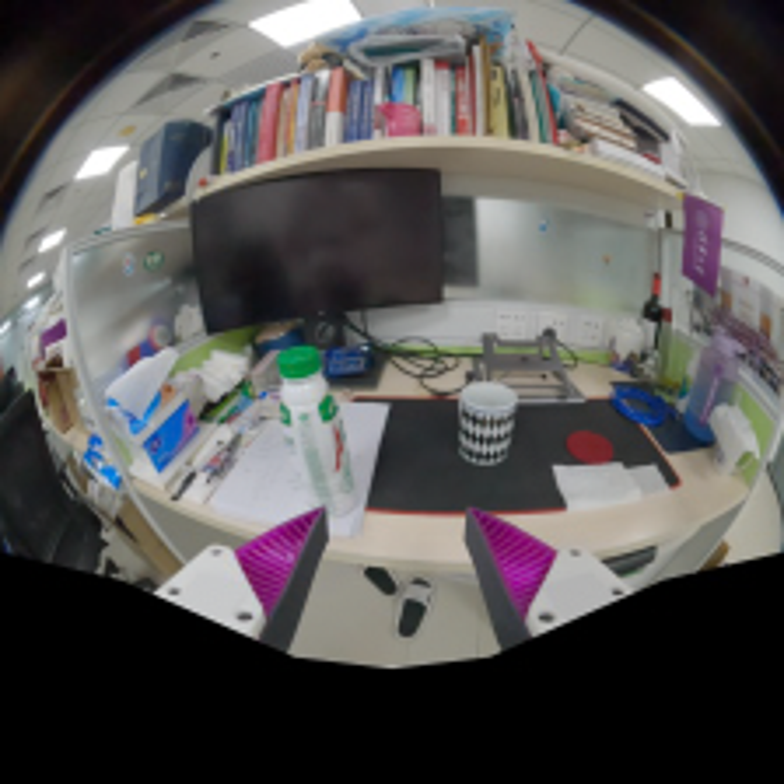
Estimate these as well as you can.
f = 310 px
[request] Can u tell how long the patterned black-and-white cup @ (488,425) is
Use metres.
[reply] approximately 0.116m
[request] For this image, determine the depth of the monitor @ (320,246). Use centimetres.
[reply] approximately 58.3cm
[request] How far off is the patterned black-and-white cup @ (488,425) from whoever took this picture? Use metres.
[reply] approximately 0.385m
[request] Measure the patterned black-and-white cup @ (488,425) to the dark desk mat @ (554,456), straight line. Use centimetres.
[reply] approximately 13.6cm
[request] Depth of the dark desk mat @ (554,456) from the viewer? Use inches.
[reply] approximately 16.2in
